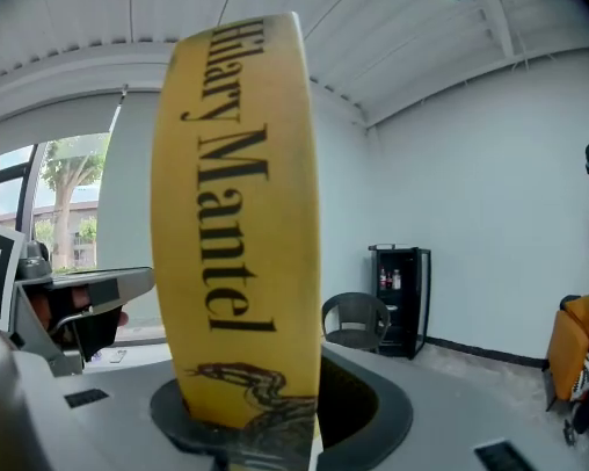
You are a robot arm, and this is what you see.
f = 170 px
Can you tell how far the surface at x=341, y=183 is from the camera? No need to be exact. about 1.8 m
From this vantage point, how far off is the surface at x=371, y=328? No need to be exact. about 1.4 m
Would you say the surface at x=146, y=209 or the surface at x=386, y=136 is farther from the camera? the surface at x=386, y=136
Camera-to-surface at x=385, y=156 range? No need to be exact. about 2.1 m
